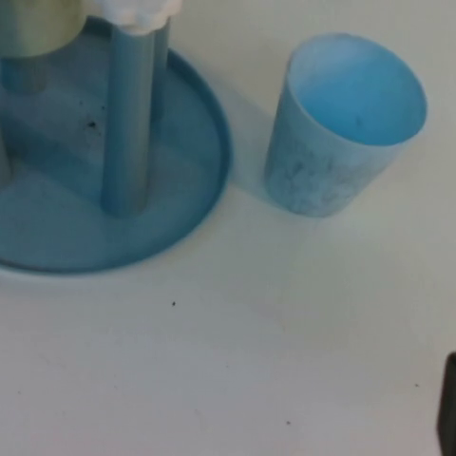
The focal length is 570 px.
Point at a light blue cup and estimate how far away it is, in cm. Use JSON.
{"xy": [354, 104], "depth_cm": 34.1}
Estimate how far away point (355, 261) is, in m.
0.349
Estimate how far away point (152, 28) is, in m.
0.208
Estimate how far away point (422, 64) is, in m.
0.464
